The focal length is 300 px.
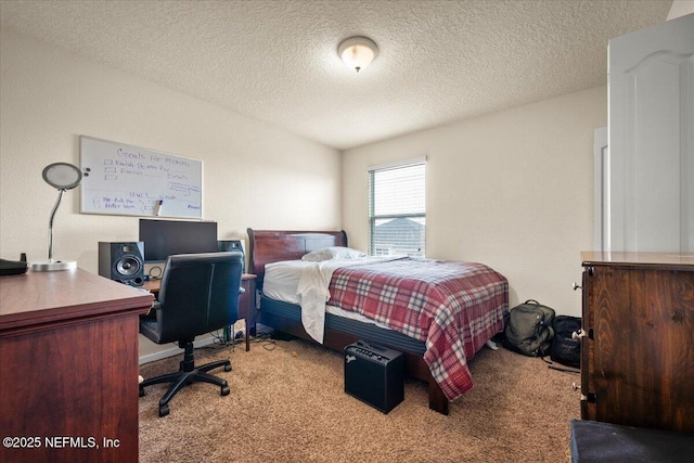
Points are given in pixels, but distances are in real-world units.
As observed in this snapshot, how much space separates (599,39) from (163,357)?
430cm

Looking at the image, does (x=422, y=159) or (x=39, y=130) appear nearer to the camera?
(x=39, y=130)

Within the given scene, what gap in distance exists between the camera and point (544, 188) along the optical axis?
121 inches

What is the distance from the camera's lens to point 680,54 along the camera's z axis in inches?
52.4

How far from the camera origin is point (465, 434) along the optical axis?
166 centimetres

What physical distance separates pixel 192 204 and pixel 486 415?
299 cm

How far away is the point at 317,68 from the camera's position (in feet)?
8.16

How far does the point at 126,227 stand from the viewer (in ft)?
8.43

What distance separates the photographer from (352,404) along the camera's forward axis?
1947 mm

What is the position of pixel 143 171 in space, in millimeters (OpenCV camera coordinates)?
(-1811, -531, 2656)

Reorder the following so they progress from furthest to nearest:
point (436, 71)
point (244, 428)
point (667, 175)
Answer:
point (436, 71) → point (244, 428) → point (667, 175)

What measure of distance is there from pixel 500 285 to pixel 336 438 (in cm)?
220

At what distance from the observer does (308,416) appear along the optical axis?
1.82m

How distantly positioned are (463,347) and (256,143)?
3030 mm

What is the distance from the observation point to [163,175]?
277 centimetres

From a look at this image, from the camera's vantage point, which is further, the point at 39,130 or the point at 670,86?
the point at 39,130

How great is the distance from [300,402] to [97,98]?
282 centimetres

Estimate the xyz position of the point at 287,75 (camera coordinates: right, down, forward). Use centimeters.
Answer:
(-51, -136, 259)

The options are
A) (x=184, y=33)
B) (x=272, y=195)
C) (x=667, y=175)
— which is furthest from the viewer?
(x=272, y=195)

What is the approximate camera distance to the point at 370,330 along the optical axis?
2.29 metres

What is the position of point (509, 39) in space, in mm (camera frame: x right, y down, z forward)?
(1153, -1365, 2121)

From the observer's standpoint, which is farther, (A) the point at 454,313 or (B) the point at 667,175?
(A) the point at 454,313

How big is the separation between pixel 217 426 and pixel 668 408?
1.99m
